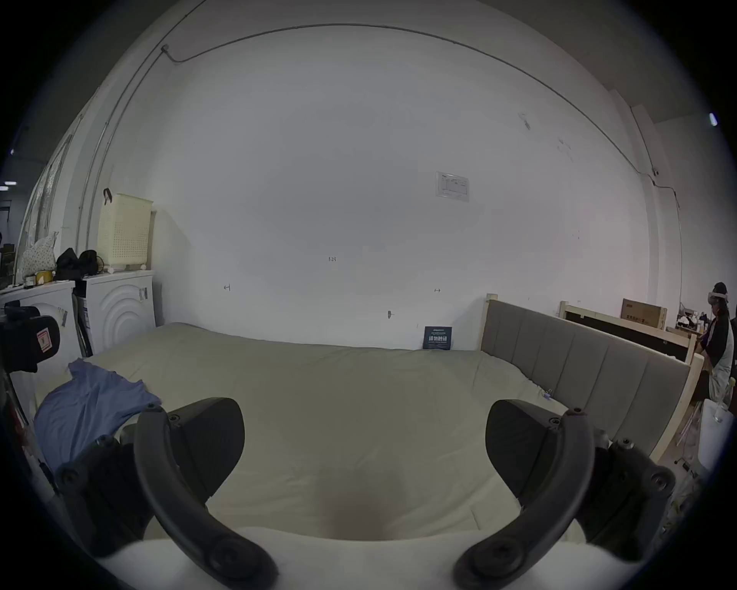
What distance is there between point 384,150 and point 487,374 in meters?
1.298

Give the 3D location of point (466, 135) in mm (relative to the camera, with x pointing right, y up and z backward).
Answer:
(662, 1084, -1117)

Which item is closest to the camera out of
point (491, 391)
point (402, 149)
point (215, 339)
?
point (491, 391)

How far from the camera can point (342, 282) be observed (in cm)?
118.3

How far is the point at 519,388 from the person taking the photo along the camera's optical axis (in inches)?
25.88

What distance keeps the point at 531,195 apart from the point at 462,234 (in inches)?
29.01

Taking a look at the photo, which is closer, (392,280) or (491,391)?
(491,391)

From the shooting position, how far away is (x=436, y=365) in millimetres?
959

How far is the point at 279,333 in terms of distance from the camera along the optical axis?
3.899 ft

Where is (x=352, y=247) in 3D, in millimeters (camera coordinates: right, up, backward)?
(-87, 263, -1163)

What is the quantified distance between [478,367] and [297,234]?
1.148 m

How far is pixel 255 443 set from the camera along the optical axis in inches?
15.69

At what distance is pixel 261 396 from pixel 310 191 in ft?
3.402

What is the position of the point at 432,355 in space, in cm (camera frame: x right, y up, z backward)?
(33.8, -31.7, -109.7)

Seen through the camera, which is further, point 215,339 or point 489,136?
point 489,136

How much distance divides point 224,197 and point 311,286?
79.6cm

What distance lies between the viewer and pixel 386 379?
0.818m

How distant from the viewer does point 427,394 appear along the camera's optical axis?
0.707 meters

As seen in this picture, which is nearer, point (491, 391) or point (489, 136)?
point (491, 391)

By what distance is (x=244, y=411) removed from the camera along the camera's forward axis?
50.4 cm

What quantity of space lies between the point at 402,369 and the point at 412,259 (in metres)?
0.608

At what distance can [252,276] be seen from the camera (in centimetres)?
113.9

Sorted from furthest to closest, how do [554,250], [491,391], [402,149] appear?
1. [554,250]
2. [402,149]
3. [491,391]
